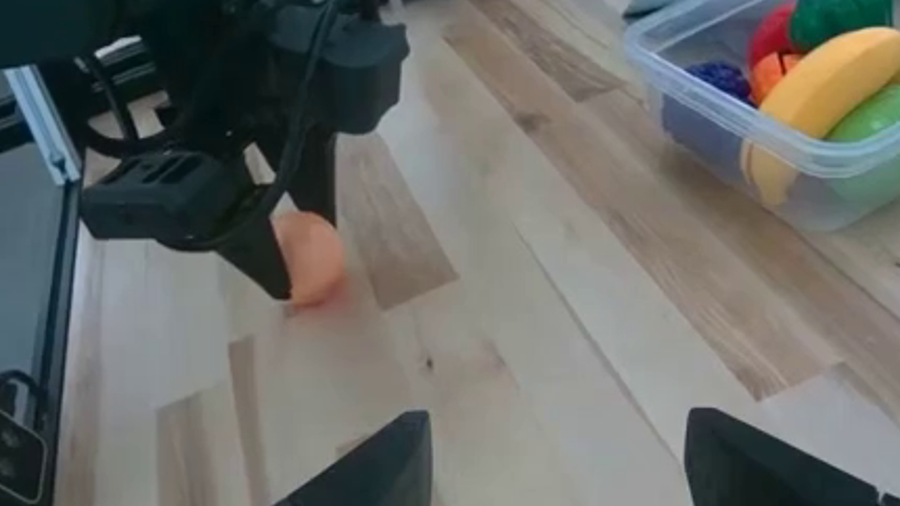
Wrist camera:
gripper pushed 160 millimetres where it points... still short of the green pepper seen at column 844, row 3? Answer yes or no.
Yes
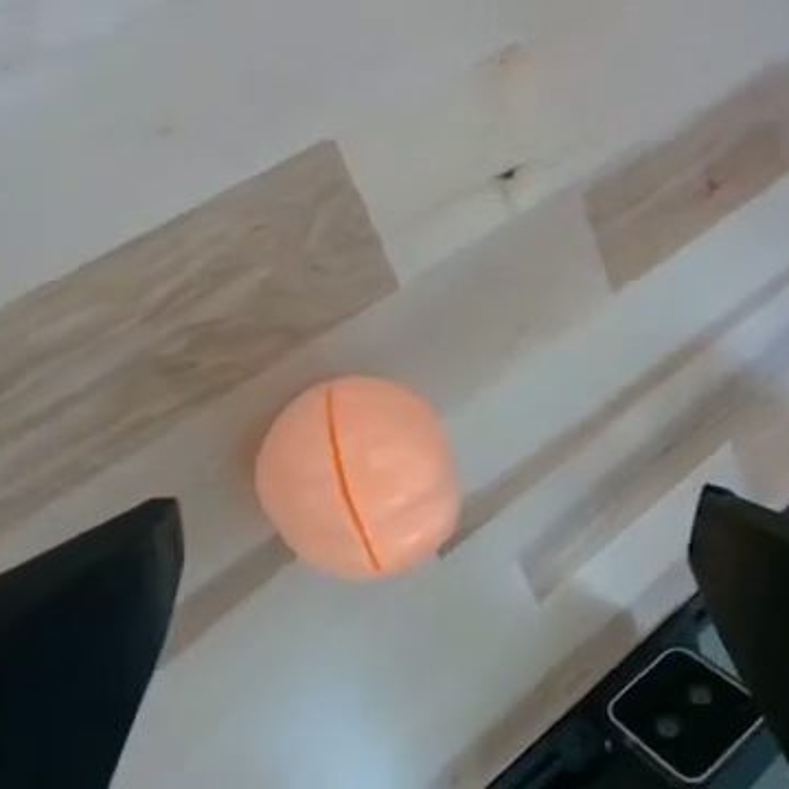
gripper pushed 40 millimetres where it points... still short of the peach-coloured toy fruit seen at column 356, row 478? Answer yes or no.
Yes
